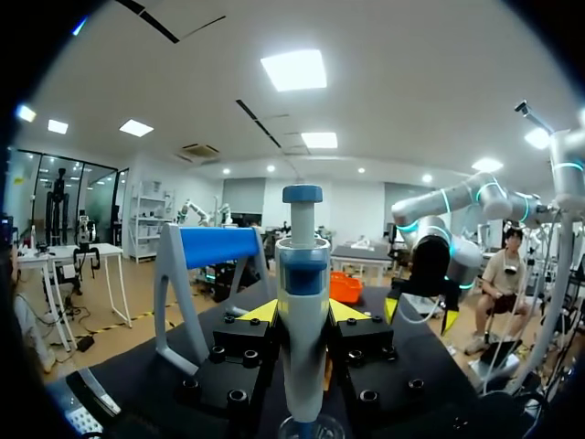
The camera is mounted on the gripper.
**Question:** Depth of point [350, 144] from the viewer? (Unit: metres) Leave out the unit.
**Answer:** 3.378

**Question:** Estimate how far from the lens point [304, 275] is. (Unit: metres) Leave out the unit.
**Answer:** 0.077

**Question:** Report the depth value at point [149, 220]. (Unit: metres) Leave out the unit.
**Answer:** 3.574

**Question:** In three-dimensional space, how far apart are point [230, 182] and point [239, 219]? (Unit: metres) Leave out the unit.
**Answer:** 1.444

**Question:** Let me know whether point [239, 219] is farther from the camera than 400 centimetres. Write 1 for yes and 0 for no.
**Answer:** 1

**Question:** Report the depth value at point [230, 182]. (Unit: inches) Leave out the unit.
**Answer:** 246.0

